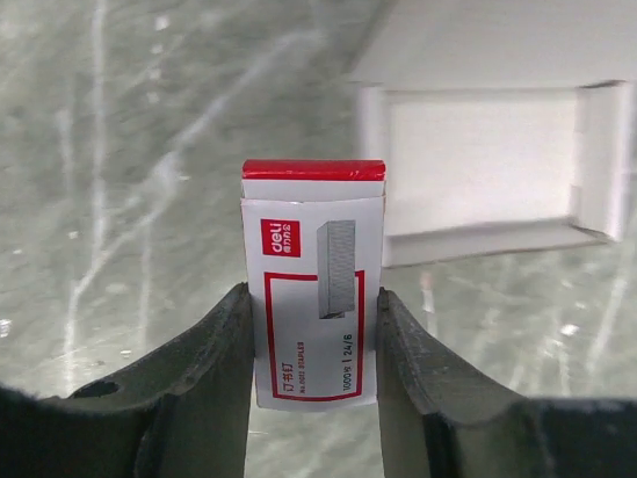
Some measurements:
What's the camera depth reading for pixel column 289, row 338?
13.8 cm, roughly.
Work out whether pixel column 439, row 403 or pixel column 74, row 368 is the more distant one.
Pixel column 74, row 368 is the farther one.
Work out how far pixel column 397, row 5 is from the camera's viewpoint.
About 14.6 cm from the camera.
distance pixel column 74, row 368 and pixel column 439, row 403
That's roughly 20.7 cm.
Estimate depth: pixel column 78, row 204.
Depth: 21.5 cm.
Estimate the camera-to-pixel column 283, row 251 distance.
I'd say 12.9 cm.
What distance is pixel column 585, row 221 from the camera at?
Looks like 26.0 cm.
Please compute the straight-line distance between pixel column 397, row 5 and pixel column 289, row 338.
Roughly 10.1 cm in a straight line.
